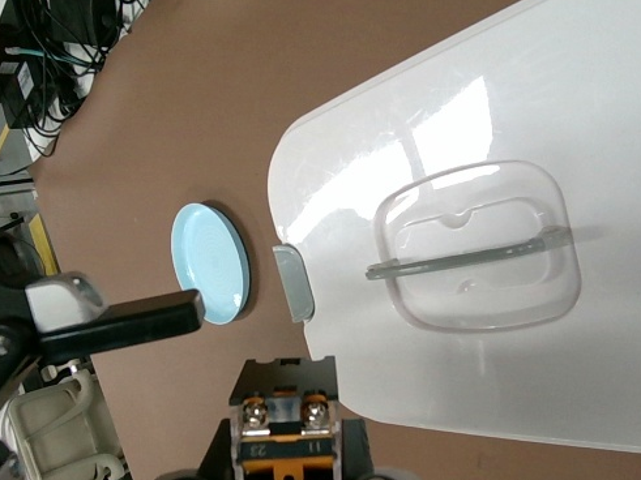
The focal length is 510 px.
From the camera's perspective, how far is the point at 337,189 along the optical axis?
14.23 inches

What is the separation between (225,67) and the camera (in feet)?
2.193

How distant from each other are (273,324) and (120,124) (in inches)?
18.65

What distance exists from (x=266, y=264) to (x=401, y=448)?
11.47 inches

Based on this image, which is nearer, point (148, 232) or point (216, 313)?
point (216, 313)

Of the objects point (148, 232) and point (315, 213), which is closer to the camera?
point (315, 213)

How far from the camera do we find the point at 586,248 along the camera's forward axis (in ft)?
0.833

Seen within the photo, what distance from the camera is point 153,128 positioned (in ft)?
2.708

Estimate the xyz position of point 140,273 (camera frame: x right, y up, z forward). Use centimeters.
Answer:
(-34.7, -6.5, 97.2)

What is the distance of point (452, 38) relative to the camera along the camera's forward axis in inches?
11.16

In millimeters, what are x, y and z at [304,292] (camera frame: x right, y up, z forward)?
(-13, -43, 405)

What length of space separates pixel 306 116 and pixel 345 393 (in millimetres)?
216

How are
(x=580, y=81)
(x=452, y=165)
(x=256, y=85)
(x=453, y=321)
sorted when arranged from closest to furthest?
(x=580, y=81)
(x=452, y=165)
(x=453, y=321)
(x=256, y=85)

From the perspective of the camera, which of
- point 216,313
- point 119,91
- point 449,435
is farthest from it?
point 119,91

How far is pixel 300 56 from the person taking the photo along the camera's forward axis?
571 mm

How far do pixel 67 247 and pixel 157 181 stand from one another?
521 mm

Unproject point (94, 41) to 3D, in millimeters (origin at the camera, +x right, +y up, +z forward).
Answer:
(-384, 338, 871)

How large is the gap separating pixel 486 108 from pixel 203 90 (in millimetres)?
521

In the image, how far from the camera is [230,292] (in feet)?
2.484

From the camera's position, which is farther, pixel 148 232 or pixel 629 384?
pixel 148 232

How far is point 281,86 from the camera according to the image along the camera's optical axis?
603 millimetres

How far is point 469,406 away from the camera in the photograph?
0.322 metres

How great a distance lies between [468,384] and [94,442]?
5.884 ft
